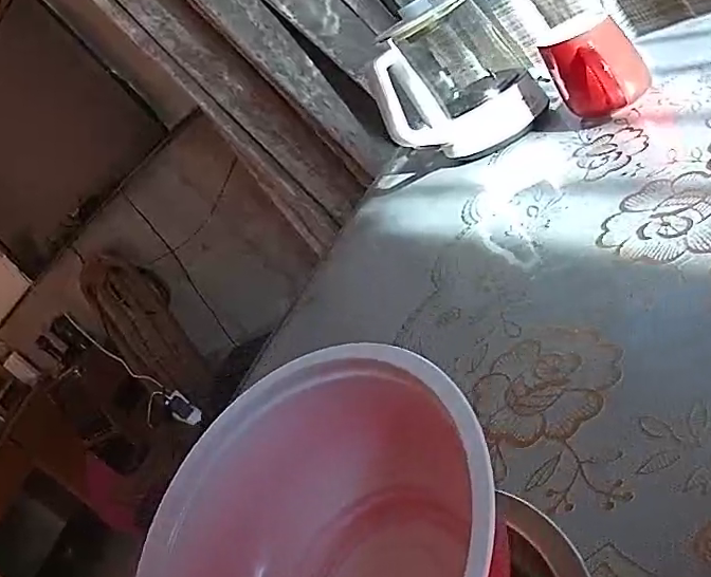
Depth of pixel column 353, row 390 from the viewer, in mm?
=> From the viewpoint of this photo, pixel column 353, row 390 is 177 mm away.
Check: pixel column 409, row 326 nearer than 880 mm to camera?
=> yes
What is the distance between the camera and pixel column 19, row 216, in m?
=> Measured from the camera, pixel column 19, row 216 is 1.958 m away.
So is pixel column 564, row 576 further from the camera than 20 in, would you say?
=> no
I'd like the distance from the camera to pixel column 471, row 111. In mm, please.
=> The distance from the camera to pixel column 471, row 111 is 660 mm.
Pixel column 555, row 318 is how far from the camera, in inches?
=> In this image, the depth of pixel column 555, row 318 is roughly 14.7 in.
